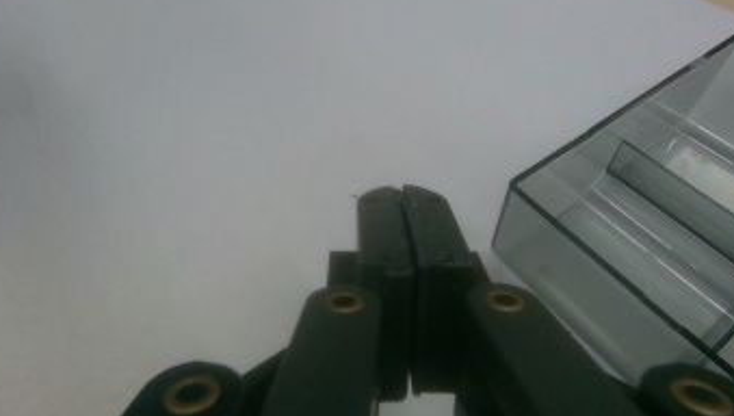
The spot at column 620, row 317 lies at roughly 0.120 m from the camera.
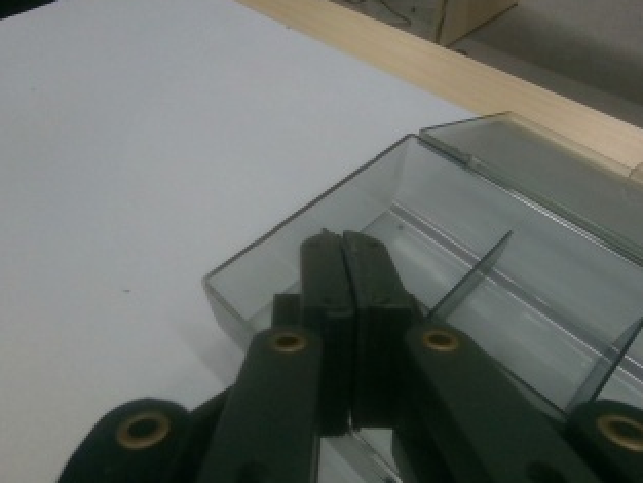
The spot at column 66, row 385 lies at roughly 0.180 m from the camera.
